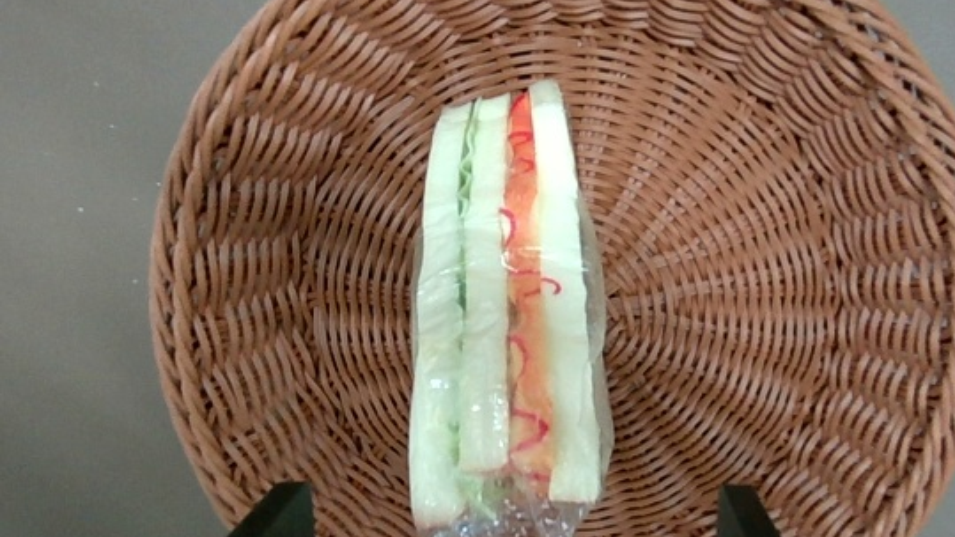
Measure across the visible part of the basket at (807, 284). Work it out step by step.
Physical size ≈ 29.2 cm
Edge pixels: (200, 482), (937, 82)
Size in pixels = √((937 - 200)² + (482 - 82)²) = 839 px
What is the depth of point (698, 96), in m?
0.264
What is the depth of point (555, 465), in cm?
17.3
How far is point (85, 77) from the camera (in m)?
0.280
